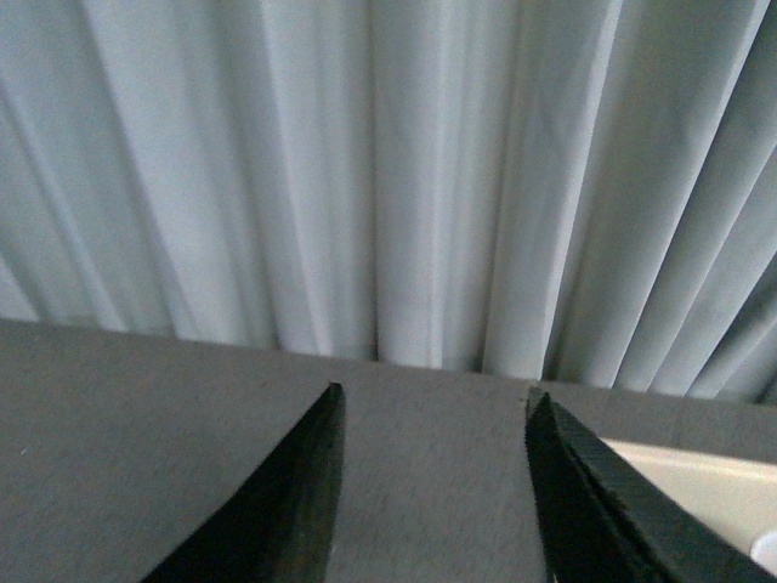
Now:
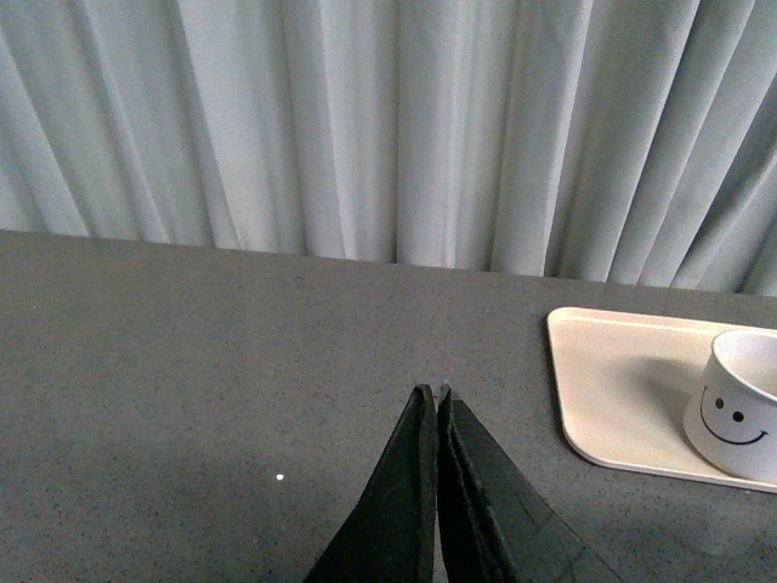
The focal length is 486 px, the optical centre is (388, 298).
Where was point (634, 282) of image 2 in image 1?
[644, 389]
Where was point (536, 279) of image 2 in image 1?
[533, 384]
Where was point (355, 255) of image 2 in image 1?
[329, 352]
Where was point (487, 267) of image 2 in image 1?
[478, 368]
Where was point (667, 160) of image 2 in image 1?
[686, 269]
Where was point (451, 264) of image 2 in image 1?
[437, 364]
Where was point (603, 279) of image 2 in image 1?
[609, 385]
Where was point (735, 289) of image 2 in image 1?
[757, 399]
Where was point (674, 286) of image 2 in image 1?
[690, 395]
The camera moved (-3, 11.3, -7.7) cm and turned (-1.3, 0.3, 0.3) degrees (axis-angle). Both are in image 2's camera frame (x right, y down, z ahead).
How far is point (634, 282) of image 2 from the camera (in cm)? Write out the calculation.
Same point in image 1: (644, 389)
Lens distortion: small
With the camera's turn undone = (644, 389) rotated by (1.3, -0.3, -0.3) degrees = (640, 376)
Disparity in y = 376 - 282 = 94 px
Pixels from centre = 376 - 298 = 78 px
Depth = (focal length · move down - pixels from centre · move ahead) / disparity = (486 · 11.3 - 78 · (-7.7)) / 94 = (5491.8 - (-600.6)) / 94 = 6092.4 / 94 = 64.8 cm
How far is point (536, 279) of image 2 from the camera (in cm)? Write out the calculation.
Same point in image 1: (533, 384)
Lens distortion: small
With the camera's turn undone = (533, 384) rotated by (1.3, -0.3, -0.3) degrees = (530, 372)
Disparity in y = 372 - 279 = 93 px
Pixels from centre = 372 - 298 = 74 px
Depth = (focal length · move down - pixels from centre · move ahead) / disparity = (486 · 11.3 - 74 · (-7.7)) / 93 = (5491.8 - (-569.8)) / 93 = 6061.6 / 93 = 65.2 cm
